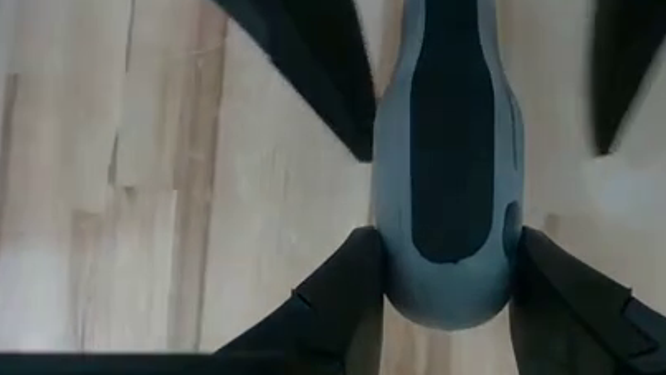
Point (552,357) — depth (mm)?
approx. 73 mm
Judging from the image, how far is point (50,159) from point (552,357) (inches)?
approx. 10.5 in
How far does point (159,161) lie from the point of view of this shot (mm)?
approx. 234 mm
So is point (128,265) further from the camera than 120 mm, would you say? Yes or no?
yes
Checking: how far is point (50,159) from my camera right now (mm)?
approx. 276 mm
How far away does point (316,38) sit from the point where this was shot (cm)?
approx. 9.8 cm
